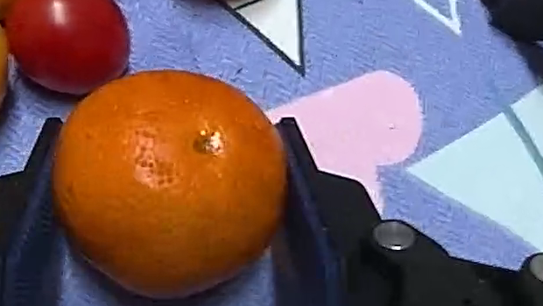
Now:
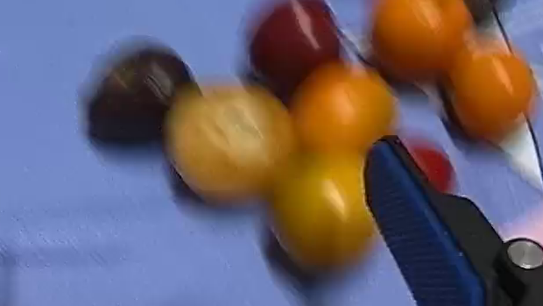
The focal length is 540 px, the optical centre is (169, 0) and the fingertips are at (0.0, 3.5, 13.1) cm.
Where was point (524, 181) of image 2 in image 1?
[270, 59]
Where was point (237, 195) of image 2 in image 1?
out of view
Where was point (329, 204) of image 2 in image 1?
out of view
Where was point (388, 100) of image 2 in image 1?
out of view
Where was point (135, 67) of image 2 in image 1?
out of view
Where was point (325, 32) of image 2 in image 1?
out of view
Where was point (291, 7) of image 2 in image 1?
out of view
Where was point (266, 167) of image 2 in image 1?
out of view
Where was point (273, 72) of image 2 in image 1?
out of view
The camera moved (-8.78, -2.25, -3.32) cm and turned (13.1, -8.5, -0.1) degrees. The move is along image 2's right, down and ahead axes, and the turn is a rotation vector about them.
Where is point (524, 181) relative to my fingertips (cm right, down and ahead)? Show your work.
Match in image 1: (270, 59)
Lens distortion: too large to triangulate
Estimated depth: about 16.5 cm
Right of the camera: about 13.6 cm
Down from the camera: about 7.0 cm
From the fingertips = (right, down, depth) - fingertips = (13.6, 7.0, 16.5) - (0.0, 3.5, 13.1) = (13.6, 3.5, 3.4) cm
If I closed now, would that point be between the fingertips? no
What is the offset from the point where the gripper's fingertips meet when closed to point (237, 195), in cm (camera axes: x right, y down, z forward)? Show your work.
Match in image 1: out of view, so can't triangulate
Estimated depth: about 16.3 cm
Right of the camera: about 2.2 cm
Down from the camera: about 6.2 cm
From the fingertips = (right, down, depth) - fingertips = (2.2, 6.2, 16.3) - (0.0, 3.5, 13.1) = (2.2, 2.7, 3.2) cm
If I closed now, would that point be between the fingertips? no
